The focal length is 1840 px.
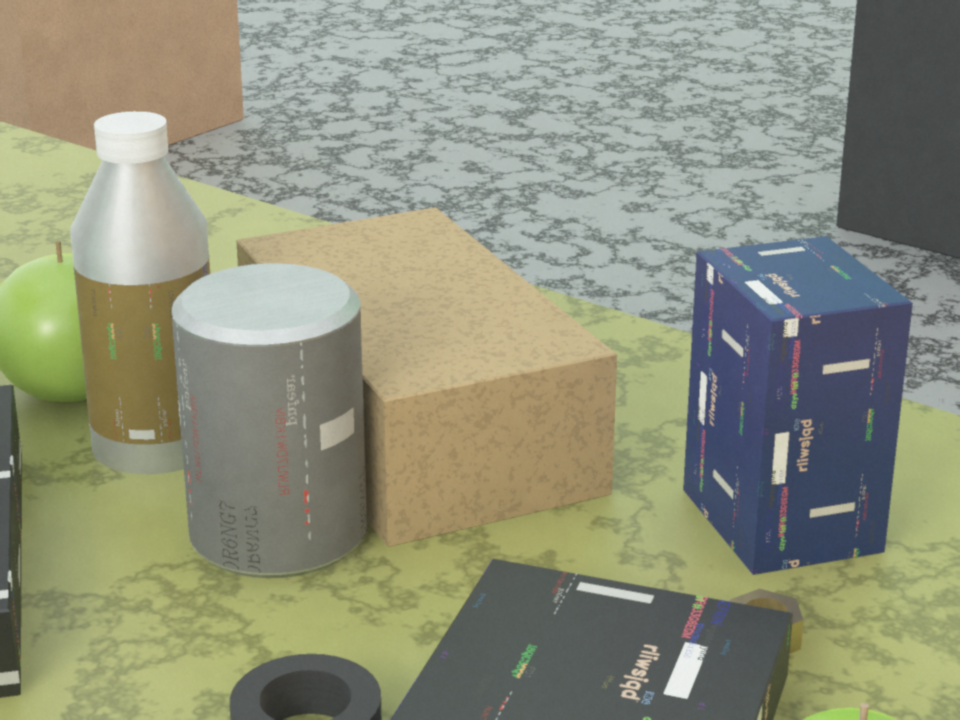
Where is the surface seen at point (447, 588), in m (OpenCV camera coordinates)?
(-0.013, 0.091, 0.737)

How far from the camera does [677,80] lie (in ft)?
12.745

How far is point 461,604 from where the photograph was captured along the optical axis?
0.727 metres

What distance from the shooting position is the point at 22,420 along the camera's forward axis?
868 mm

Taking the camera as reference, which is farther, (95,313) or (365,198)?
(365,198)

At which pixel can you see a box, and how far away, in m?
[460,376], 0.755 m

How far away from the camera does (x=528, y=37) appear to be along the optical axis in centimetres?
418.2

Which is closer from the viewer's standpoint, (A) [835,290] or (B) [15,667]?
(B) [15,667]

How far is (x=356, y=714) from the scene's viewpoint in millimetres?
631

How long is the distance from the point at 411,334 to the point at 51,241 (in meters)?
0.361

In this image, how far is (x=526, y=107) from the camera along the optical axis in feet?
12.191

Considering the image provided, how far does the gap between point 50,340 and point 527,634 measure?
30.4cm

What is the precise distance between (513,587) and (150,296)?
0.214 meters

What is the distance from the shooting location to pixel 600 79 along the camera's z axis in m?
3.890

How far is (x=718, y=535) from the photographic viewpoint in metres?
0.775

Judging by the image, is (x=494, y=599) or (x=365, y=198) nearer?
(x=494, y=599)

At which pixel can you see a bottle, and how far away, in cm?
[134,292], 78.3 cm

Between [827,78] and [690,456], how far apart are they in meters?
3.234

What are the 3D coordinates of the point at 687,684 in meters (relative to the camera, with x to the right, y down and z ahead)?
(0.071, 0.111, 0.630)
